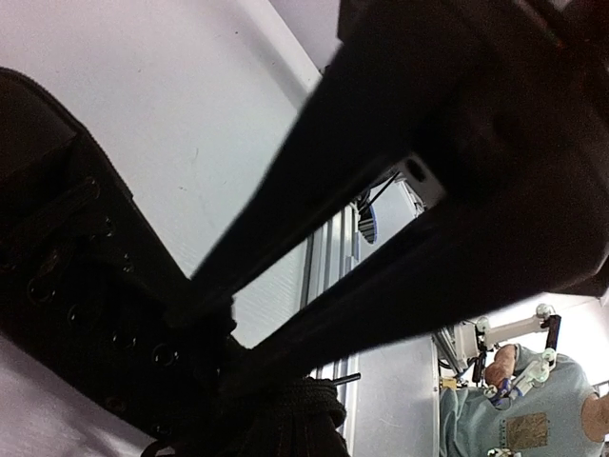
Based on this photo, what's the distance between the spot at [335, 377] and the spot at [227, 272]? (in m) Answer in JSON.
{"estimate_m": 0.245}
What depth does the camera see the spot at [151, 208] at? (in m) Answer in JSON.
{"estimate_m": 0.178}
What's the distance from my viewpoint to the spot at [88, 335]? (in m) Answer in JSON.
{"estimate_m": 0.088}
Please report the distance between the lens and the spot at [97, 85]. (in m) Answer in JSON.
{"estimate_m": 0.160}
